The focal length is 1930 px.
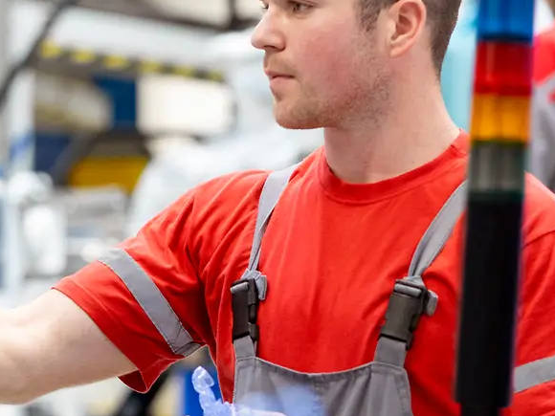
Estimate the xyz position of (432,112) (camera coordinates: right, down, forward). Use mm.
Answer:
(165, -103, 2105)

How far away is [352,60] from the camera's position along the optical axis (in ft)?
6.72

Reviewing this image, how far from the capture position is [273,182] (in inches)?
86.6

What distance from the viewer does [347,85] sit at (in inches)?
80.7

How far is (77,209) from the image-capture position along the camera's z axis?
7679mm

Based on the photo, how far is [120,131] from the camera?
11.3 meters

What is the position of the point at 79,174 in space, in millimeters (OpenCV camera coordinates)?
(-1325, -225, 12907)

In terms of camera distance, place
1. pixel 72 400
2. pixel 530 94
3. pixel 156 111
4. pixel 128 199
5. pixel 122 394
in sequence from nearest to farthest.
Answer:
1. pixel 530 94
2. pixel 72 400
3. pixel 122 394
4. pixel 128 199
5. pixel 156 111

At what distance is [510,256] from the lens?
1.29 metres

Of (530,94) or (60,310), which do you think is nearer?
(530,94)

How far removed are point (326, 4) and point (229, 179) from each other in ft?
1.05

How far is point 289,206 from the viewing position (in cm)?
217

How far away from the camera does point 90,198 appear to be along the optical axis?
7.75 m

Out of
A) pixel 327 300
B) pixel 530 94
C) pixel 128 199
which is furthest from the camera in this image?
pixel 128 199

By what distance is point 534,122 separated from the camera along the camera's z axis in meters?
4.62

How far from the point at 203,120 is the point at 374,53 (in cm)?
1202

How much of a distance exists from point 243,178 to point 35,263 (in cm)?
392

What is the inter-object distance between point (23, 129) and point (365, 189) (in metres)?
6.47

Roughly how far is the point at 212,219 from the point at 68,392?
368 cm

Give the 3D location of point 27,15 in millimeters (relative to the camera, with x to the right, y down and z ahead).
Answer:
(-1284, -991, 9843)

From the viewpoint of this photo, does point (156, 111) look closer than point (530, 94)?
No

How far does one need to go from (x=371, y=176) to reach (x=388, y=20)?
0.55 ft

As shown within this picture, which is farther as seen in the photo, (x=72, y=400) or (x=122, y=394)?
(x=122, y=394)
